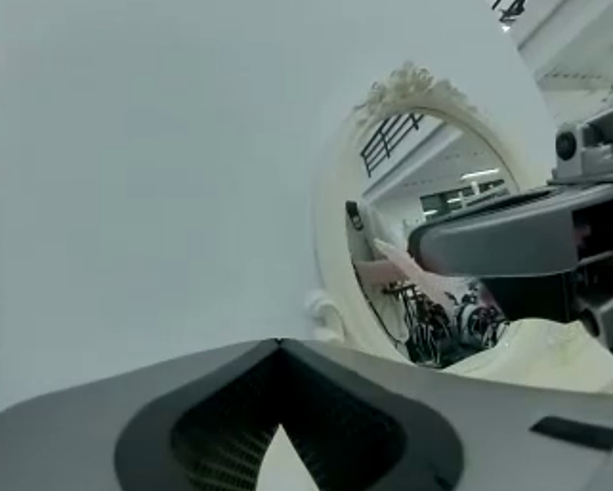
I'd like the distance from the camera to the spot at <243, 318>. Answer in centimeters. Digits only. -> 52.8
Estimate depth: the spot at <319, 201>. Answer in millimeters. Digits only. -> 535
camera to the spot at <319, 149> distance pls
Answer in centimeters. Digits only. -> 57.2
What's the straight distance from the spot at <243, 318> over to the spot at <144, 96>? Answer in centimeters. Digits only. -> 53.0
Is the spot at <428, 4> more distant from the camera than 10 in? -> yes
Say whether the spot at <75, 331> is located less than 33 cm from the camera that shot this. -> no
